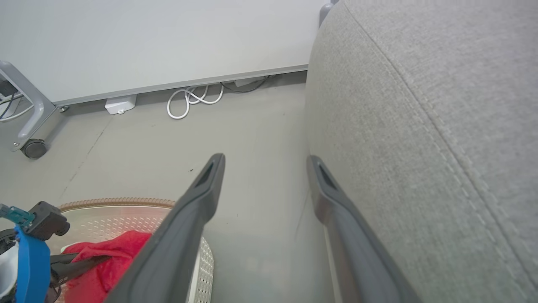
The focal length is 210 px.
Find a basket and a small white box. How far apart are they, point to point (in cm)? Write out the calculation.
Basket: pixel (117, 201), depth ≈ 30.5 cm
Small white box: pixel (121, 104), depth ≈ 69.9 cm
Gap in the image plane ≈ 36.7 cm
Depth gap = 69.9 - 30.5 = 39.4 cm
Total distance = √(gap in the image plane² + depth gap²) = √(36.7² + 39.4²) = 53.8 cm
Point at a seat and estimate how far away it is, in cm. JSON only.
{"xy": [420, 105], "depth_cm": 12.3}
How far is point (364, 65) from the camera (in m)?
0.177
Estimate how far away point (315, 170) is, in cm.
8.9
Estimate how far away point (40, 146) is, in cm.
61.2
